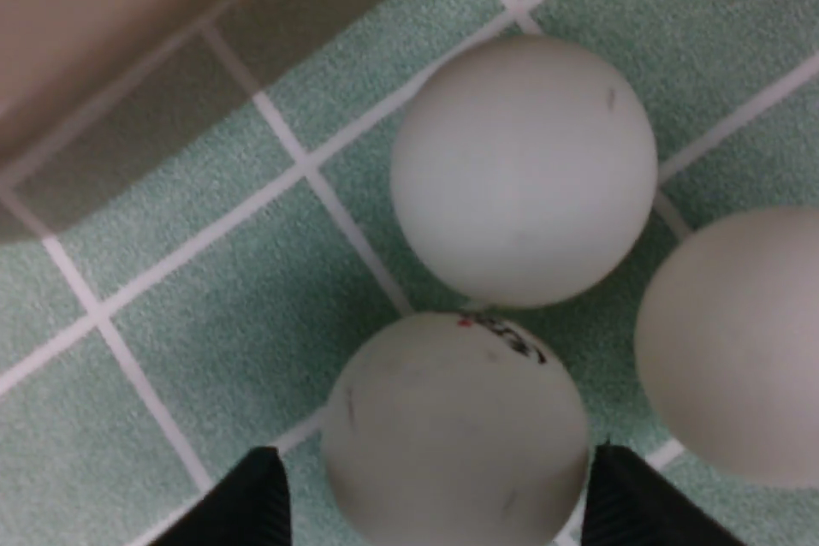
required jaw opening for the ball at (524, 169):
4.0 centimetres
